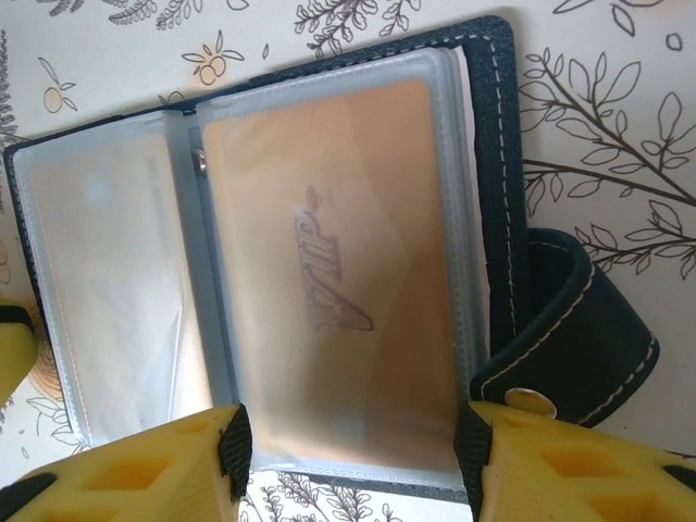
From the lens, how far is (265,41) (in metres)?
0.102

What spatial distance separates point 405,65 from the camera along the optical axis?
8.4cm

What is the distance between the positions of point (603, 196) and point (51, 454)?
0.211 metres

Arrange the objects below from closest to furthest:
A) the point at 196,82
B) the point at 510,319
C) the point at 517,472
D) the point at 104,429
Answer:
the point at 517,472, the point at 510,319, the point at 196,82, the point at 104,429

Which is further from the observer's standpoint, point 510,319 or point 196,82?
point 196,82

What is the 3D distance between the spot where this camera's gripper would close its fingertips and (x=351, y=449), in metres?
0.013

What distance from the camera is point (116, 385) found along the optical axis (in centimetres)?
12.7

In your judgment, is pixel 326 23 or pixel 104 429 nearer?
pixel 326 23

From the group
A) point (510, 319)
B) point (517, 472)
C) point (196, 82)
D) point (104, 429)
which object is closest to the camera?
point (517, 472)

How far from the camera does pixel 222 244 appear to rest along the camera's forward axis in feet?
0.346

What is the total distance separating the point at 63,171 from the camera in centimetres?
11.9

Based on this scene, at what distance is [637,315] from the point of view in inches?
3.16

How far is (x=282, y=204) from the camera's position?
0.096m

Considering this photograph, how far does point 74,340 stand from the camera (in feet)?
0.432

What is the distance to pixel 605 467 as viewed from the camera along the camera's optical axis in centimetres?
6.7

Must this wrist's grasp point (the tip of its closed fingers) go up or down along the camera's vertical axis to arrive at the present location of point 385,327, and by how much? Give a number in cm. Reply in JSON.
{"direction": "up", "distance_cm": 2.1}

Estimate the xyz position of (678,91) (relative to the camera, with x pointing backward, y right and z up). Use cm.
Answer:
(-7.3, 5.7, 3.0)

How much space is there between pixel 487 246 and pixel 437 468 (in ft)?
0.167

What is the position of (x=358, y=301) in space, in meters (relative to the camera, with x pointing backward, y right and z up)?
(-0.093, 0.002, -0.009)

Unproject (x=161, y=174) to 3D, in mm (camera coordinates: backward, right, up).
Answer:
(-105, -47, 21)

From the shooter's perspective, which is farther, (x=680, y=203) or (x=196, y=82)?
(x=196, y=82)

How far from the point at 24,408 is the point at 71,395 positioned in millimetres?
54

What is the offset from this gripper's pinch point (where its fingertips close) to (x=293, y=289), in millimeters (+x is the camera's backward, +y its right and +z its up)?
(-5, -15, 29)

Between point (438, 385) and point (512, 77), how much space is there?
0.207 feet

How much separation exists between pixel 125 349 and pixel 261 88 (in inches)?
3.26

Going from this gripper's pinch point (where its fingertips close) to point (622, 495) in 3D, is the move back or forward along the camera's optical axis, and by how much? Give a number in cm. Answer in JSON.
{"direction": "back", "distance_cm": 3.5}

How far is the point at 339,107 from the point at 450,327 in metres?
0.051
